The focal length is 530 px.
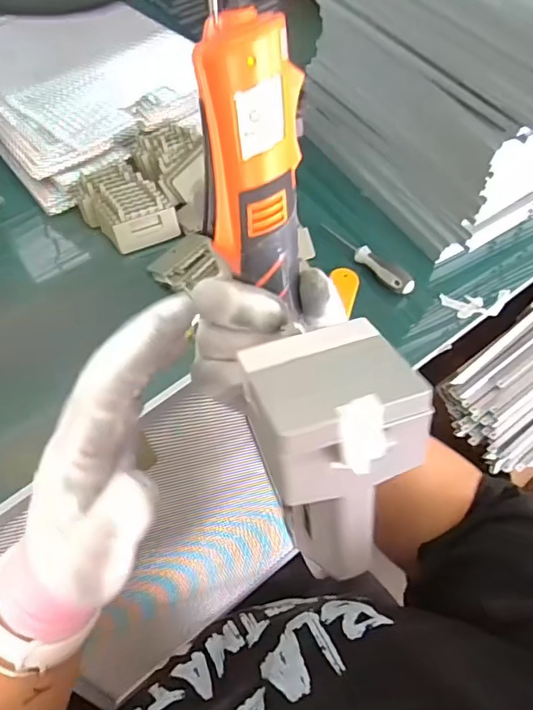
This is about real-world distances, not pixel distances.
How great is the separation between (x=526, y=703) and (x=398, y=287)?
1.673 feet

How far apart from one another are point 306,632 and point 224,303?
199 mm

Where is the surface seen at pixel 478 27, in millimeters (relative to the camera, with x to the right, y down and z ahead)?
(194, -302, 497)

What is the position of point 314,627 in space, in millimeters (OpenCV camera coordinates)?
(28, 160, 311)

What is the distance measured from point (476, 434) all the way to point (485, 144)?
1.355ft

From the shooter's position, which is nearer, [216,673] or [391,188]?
[216,673]

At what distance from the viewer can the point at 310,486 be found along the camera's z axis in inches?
8.14

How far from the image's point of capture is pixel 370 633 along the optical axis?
0.291m

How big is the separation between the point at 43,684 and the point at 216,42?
322mm

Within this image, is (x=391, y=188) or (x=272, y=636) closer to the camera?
(x=272, y=636)

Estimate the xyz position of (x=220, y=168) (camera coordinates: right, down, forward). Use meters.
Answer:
(-0.020, -0.082, 0.234)

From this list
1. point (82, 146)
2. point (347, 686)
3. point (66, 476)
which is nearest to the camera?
point (66, 476)

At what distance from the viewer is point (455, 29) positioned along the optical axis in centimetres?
51.9

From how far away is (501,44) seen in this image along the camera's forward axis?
48.4cm

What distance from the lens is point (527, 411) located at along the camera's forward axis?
79.7 cm

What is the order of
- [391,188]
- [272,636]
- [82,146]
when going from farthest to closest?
[391,188], [82,146], [272,636]

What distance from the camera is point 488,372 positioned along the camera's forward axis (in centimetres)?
80.9

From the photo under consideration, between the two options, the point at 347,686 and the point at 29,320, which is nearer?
the point at 347,686

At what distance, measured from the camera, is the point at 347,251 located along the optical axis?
722mm

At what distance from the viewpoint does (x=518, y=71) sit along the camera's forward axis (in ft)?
1.584

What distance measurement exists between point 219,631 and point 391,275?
0.470m

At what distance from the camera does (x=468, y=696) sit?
237 millimetres

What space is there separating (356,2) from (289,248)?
1.608 ft
